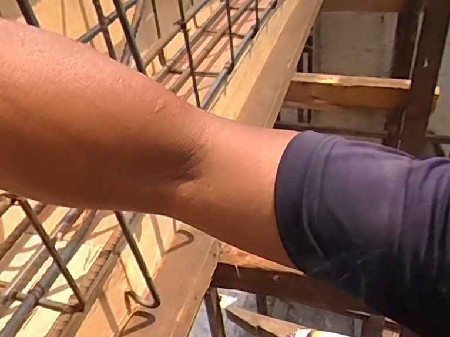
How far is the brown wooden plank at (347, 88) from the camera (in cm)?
118.3
